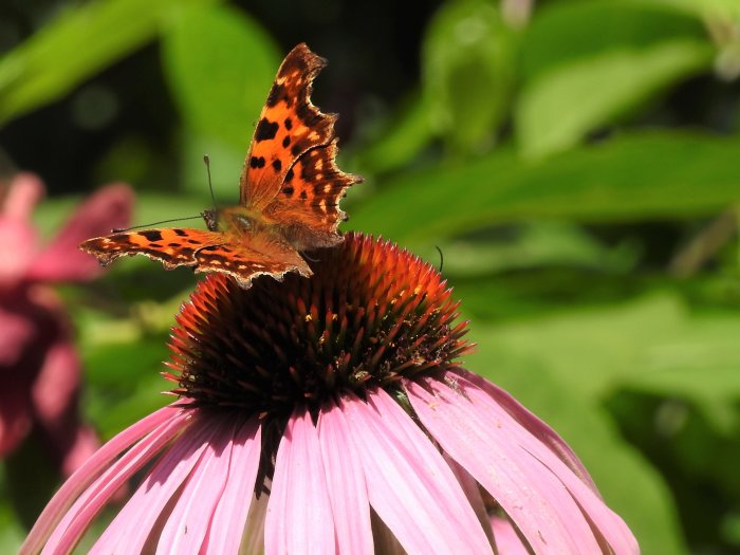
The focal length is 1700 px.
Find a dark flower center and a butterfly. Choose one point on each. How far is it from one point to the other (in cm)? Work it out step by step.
Dark flower center: pixel (314, 331), depth ≈ 21.8 cm
Butterfly: pixel (265, 193), depth ≈ 22.5 cm
Gap in the image plane ≈ 1.9 cm
Depth gap = 22.5 - 21.8 = 0.7 cm
Distance = √(gap in the image plane² + depth gap²) = √(1.9² + 0.7²) = 2.0 cm
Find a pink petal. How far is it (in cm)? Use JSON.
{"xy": [505, 467], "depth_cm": 19.9}
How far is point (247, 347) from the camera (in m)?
0.22
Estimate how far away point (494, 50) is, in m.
0.33
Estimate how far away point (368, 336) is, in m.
0.22
